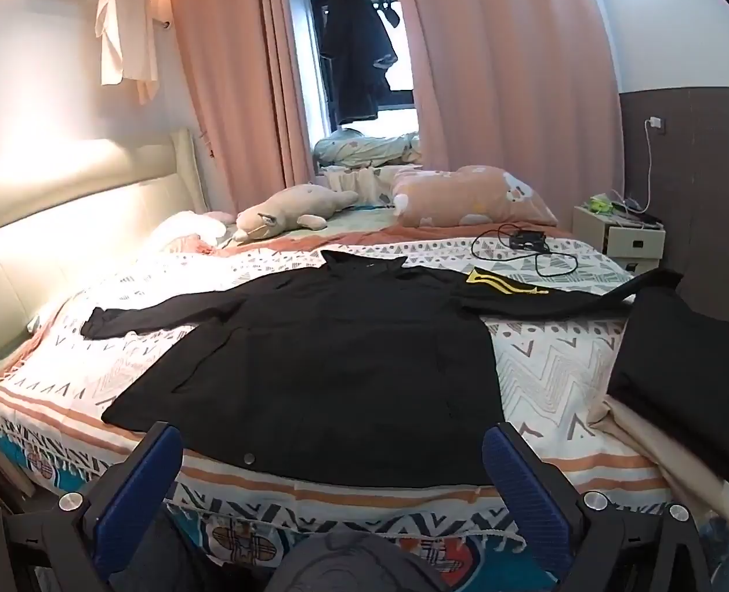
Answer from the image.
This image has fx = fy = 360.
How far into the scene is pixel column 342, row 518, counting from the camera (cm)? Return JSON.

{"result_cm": 36.7}

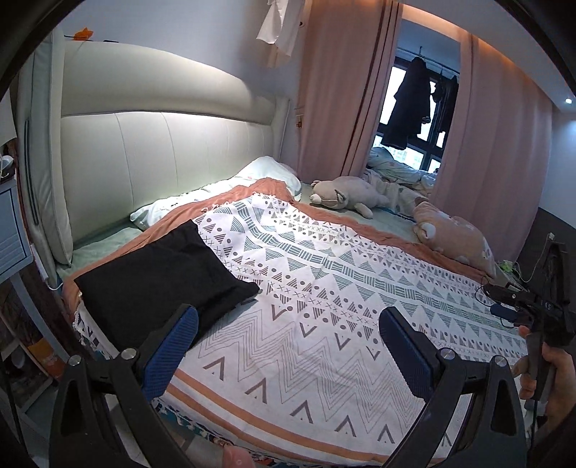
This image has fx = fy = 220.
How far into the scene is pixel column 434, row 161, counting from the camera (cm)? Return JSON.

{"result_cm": 203.1}

